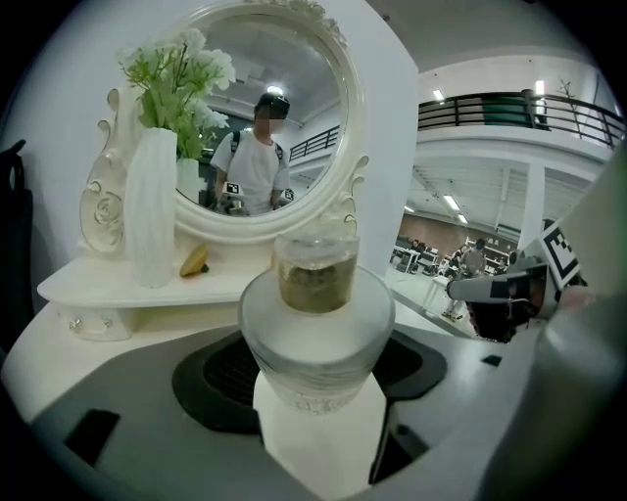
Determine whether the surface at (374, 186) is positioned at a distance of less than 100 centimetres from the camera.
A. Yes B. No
A.
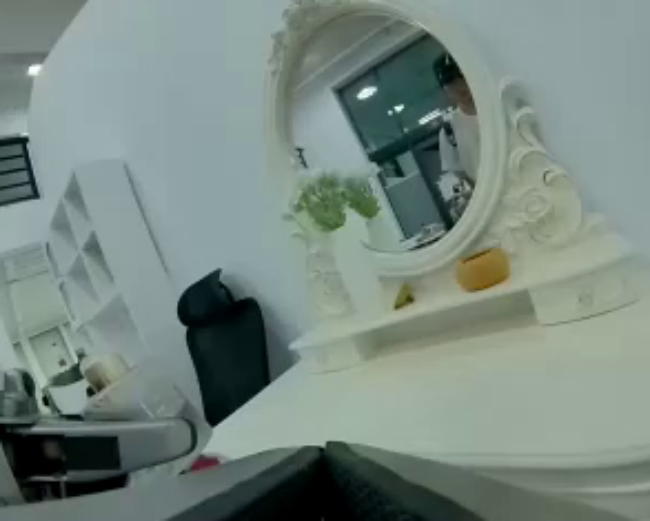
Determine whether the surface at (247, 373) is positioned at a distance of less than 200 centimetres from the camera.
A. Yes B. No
A.
